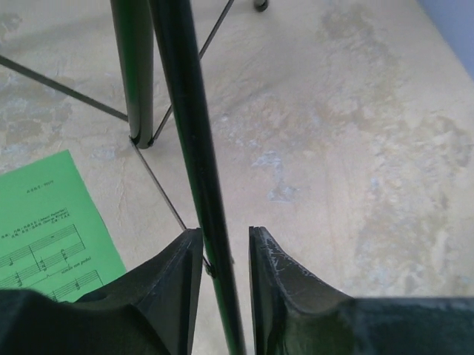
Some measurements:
Please report the left/right offset of the green page from the gripper.
A) 17.5 cm left
B) 17.5 cm right
A

How far does the hand have to reach forward to get level with the green page?
A) 5.8 cm
B) 11.5 cm
C) 3.0 cm
D) 22.6 cm
A

